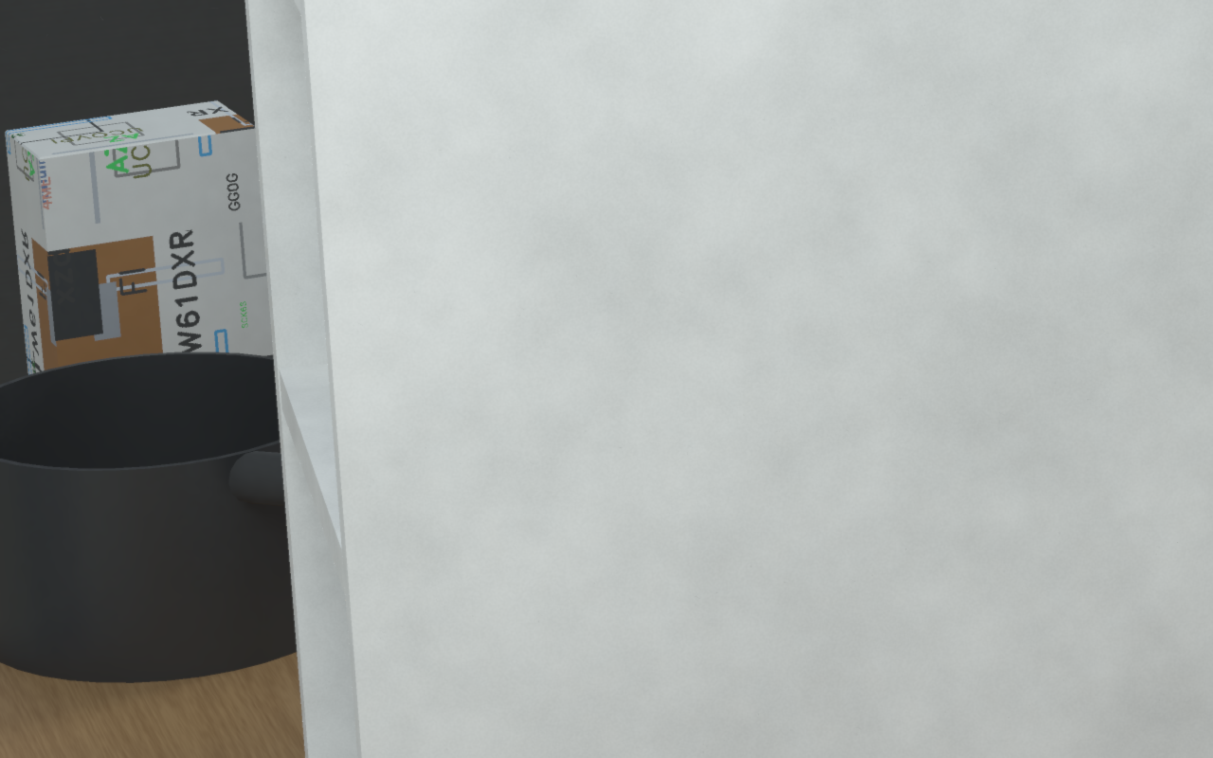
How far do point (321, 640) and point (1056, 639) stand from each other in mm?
321

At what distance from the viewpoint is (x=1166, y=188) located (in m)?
1.421

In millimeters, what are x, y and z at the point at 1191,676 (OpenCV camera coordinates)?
(189, 96, 1469)

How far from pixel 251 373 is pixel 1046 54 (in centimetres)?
70.1

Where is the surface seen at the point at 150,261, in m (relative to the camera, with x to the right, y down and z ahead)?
(-0.212, -0.055, 2.110)

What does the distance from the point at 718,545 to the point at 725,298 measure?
0.080 meters

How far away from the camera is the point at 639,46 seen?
4.527 feet

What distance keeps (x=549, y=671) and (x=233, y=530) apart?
0.489 metres

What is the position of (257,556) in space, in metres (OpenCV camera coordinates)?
(-0.147, 0.075, 1.909)

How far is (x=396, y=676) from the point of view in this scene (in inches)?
56.06

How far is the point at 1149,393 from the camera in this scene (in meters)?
1.439

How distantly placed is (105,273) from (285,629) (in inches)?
9.98

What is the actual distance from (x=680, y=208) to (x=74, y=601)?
1.910ft

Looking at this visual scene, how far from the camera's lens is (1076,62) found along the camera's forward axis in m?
1.404

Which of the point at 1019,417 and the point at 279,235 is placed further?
the point at 279,235

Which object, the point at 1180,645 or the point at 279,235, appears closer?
the point at 1180,645

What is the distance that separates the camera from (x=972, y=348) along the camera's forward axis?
1425 millimetres

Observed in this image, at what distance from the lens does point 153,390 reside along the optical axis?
2.043m

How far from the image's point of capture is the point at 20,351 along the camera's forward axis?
2591 millimetres

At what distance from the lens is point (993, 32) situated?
139.7 centimetres
